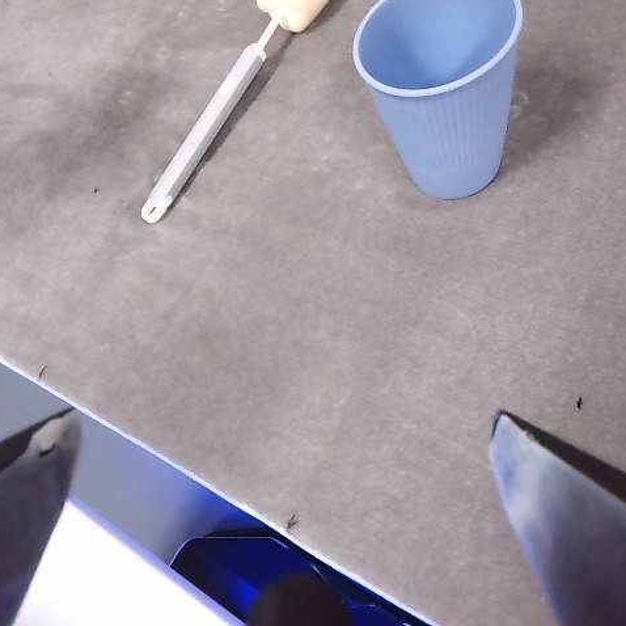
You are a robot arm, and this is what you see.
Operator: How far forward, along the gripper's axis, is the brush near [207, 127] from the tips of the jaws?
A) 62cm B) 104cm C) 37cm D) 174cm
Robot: C
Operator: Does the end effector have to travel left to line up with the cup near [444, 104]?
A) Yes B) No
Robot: B
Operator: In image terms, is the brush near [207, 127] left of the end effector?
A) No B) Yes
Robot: B
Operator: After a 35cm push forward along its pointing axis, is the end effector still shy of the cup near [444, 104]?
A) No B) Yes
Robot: A
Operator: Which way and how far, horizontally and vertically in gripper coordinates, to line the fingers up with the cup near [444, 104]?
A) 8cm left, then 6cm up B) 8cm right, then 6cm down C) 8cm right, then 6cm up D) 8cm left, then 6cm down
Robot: C
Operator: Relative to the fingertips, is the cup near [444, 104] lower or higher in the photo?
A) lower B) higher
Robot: B
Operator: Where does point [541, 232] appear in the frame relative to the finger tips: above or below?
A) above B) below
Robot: A
